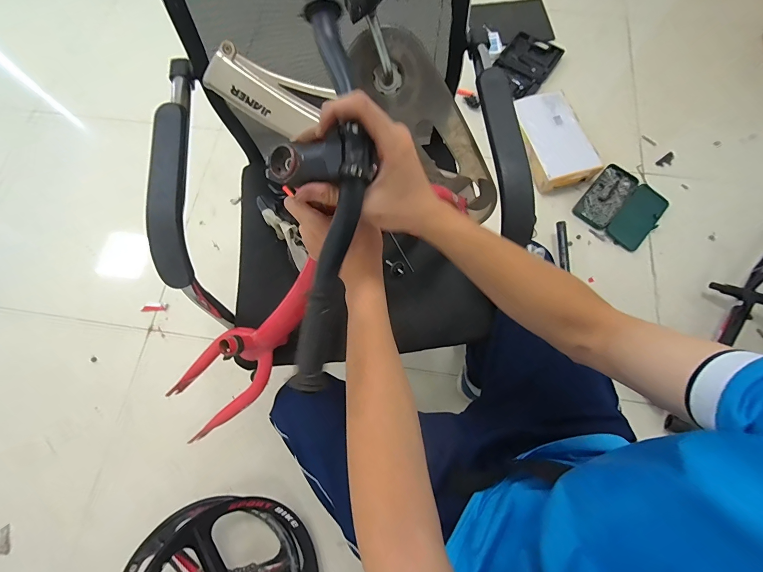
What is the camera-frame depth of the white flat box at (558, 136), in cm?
117.5
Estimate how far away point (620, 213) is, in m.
1.138
